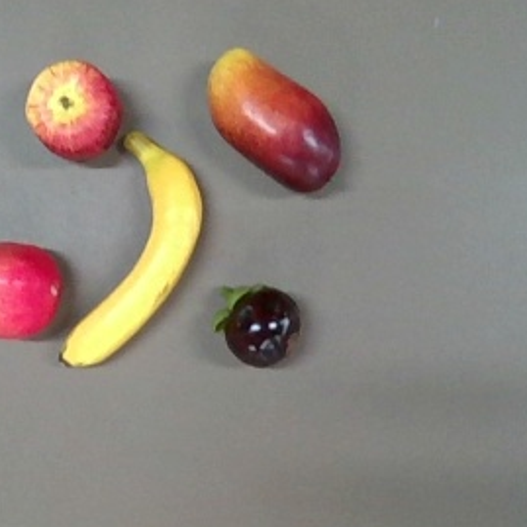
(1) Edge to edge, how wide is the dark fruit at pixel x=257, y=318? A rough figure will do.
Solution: 63 mm.
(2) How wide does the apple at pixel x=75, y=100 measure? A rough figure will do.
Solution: 72 mm.
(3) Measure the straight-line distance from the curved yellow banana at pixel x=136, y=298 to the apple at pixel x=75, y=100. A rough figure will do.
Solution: 151 mm.
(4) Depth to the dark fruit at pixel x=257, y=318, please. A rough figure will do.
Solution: 566 mm.
